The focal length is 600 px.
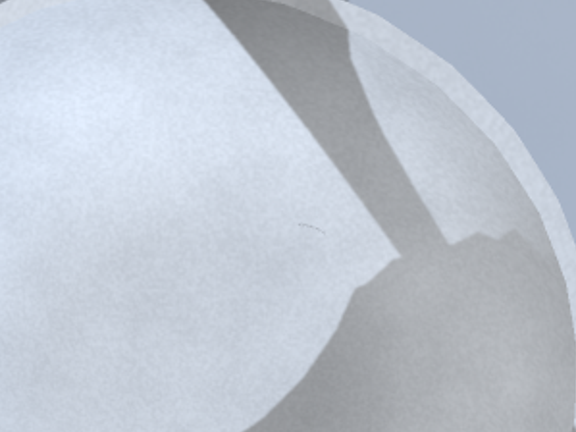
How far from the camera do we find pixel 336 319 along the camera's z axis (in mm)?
95

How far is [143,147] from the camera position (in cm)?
8.9

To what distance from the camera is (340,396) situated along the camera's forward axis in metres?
0.096

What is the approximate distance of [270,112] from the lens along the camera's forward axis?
0.084 m

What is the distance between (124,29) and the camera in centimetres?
7.2

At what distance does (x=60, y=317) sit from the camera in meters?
0.095

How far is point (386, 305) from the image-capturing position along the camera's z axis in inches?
3.66

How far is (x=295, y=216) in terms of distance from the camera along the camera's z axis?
0.303 ft
